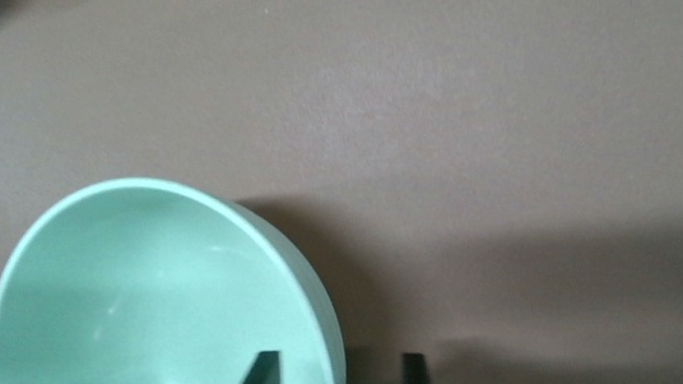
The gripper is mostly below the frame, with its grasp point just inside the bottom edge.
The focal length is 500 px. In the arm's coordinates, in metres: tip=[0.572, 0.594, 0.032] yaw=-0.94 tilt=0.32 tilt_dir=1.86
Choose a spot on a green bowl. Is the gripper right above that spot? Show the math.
Green bowl: at (144, 294)
Going straight down, the gripper lands at: (342, 380)
Offset right in the image ≈ -0.091 m
Offset up in the image ≈ 0.023 m
Image right, in the arm's axes = (cos(yaw), sin(yaw)) = (cos(-0.94), sin(-0.94)) = (0.590, -0.808)
Image up, in the arm's axes = (-sin(yaw), cos(yaw)) = (0.808, 0.590)
Move = offset right × image right + offset up × image up = -0.091 × (0.590, -0.808) + 0.023 × (0.808, 0.590) = (-0.035, 0.087) m
Target = tip + move = (0.572, 0.594) + (-0.035, 0.087) = (0.537, 0.681) m
Length of the move = √((-0.035)² + 0.087²) = 0.094 m
Lined up (within 0.02 m)? 0.094 ≥ 0.02, so no
